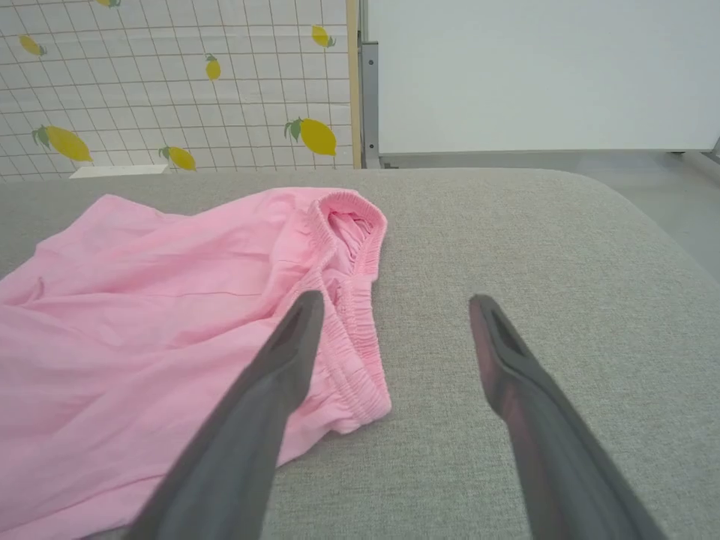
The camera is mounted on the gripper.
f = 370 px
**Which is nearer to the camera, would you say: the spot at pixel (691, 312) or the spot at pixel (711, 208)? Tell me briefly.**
That would be the spot at pixel (691, 312).

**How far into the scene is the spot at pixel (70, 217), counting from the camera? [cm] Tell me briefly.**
Maybe 35.8 centimeters.

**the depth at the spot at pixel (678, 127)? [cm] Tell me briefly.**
Around 105.7 centimeters.

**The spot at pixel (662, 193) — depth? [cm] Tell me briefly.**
Roughly 108.5 centimeters.

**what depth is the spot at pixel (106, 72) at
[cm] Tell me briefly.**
I'd say 79.5 centimeters.

